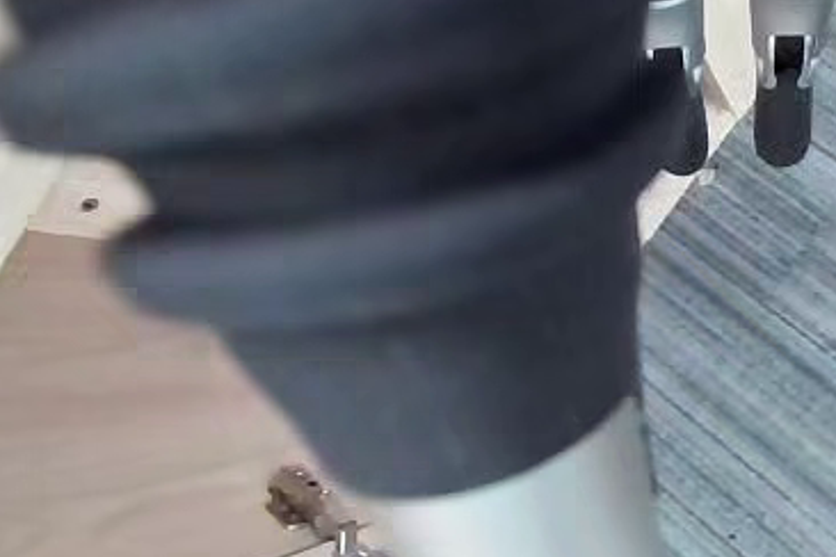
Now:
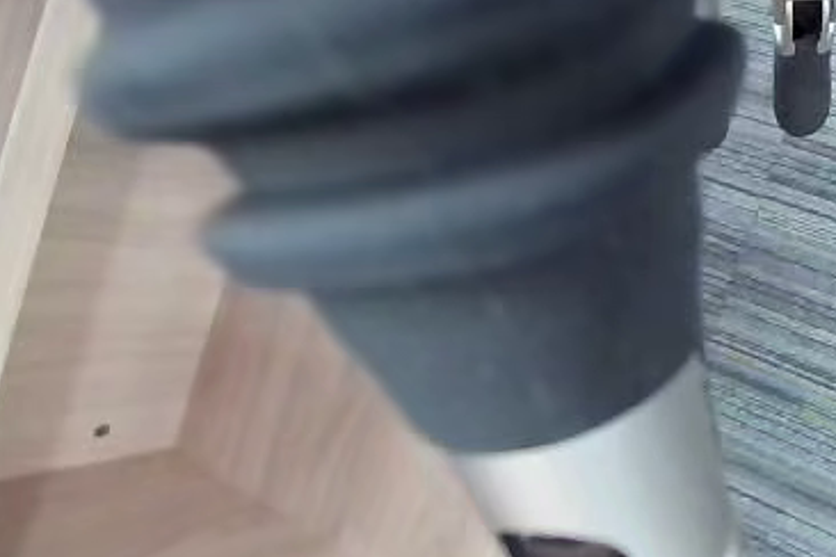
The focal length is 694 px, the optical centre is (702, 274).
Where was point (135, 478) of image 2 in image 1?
hidden
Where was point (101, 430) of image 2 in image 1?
[89, 203]
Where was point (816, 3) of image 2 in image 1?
moved
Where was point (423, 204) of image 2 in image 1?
moved
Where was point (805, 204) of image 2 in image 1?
out of view
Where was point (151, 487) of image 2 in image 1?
hidden
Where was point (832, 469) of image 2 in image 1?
out of view
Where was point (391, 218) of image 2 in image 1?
moved
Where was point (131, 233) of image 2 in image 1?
hidden
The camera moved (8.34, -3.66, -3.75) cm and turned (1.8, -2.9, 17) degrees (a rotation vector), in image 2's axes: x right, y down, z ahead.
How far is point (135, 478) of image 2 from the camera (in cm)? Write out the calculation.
Match in image 1: hidden, so can't triangulate
Depth by eye ≈ 60.5 cm
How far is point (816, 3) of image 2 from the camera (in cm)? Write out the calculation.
Match in image 1: it moved, so can't triangulate
Depth by eye ≈ 18.7 cm
